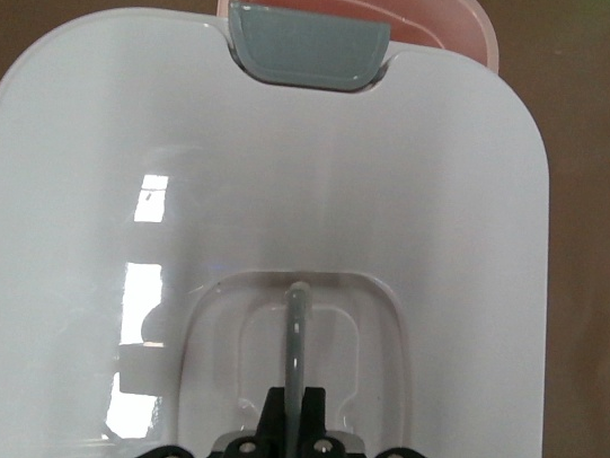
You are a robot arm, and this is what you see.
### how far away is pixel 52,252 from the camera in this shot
6.3 inches

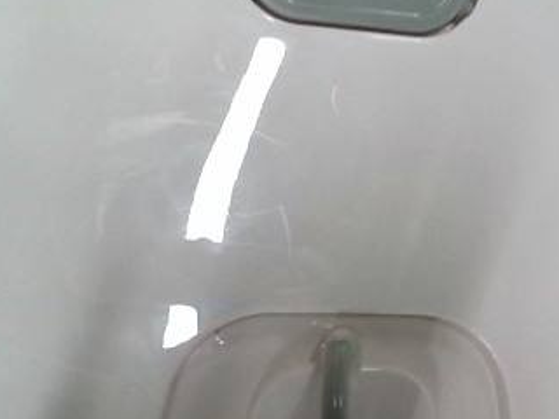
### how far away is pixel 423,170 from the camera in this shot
7.0 inches

